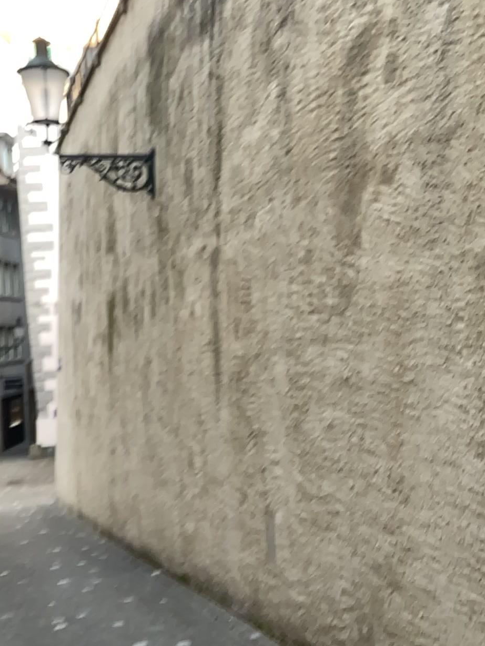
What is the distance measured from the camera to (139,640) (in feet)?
15.7

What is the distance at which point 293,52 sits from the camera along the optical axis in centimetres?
445

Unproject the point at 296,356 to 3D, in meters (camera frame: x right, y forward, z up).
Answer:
(0.28, 4.42, -0.17)

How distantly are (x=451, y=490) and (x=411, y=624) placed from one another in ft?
2.13

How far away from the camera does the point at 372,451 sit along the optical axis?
3.67 metres

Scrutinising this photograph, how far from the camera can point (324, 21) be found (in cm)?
407

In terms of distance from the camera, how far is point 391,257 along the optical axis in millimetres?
3463

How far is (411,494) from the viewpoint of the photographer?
3374mm

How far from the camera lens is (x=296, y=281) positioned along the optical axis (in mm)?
4405

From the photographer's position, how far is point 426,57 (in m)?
3.20

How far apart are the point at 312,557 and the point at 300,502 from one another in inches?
11.0

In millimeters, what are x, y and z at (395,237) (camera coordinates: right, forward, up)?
(615, 3434, 343)

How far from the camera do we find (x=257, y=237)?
493cm

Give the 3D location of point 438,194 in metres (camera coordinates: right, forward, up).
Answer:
(0.72, 3.13, 0.47)
